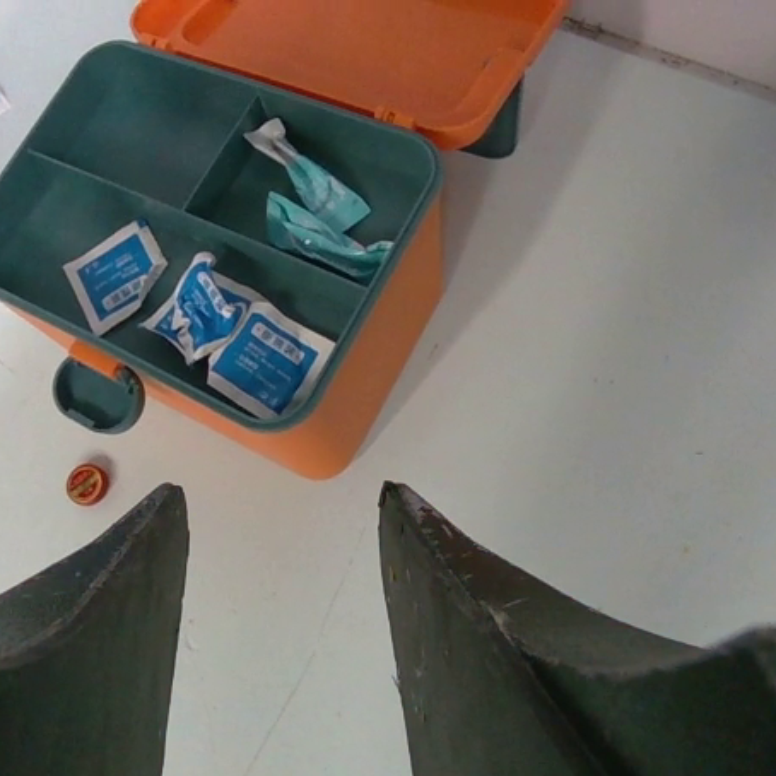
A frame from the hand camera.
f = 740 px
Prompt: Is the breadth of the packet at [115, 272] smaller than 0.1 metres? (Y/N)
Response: Y

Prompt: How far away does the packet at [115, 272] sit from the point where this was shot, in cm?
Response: 38.1 centimetres

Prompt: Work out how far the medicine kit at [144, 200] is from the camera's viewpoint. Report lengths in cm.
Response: 36.7 centimetres

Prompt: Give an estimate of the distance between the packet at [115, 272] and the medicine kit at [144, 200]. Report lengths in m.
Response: 0.040 metres

